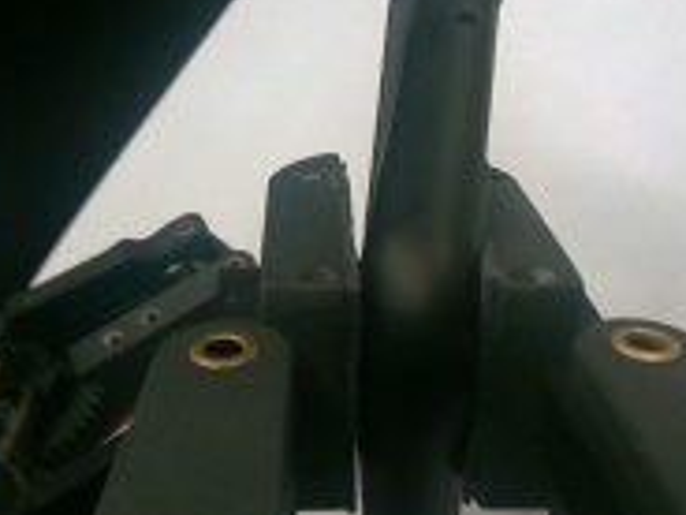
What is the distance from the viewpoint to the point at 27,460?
172 millimetres

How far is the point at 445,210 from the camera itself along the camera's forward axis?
0.086 meters

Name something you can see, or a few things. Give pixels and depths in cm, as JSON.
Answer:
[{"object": "thin case", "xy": [441, 76], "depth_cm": 10.1}]

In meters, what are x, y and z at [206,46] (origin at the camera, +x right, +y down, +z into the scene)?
(-0.089, -0.137, 0.522)

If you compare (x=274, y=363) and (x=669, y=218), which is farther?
(x=669, y=218)

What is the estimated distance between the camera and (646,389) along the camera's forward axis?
6.9 centimetres

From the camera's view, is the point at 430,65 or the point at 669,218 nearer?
the point at 430,65

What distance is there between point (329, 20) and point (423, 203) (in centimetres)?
37.1

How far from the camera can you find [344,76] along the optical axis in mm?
405

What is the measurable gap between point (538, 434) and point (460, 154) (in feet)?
0.104

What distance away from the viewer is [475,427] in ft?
0.282

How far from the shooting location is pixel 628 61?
0.970 ft

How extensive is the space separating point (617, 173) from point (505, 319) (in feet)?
0.709

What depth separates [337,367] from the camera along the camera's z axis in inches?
3.25

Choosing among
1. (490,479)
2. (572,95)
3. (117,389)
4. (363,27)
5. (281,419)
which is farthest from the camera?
(363,27)

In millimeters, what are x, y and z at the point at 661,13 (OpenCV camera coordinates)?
(116, -89, 295)

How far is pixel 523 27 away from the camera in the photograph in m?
0.337

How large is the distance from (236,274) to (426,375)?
119 mm
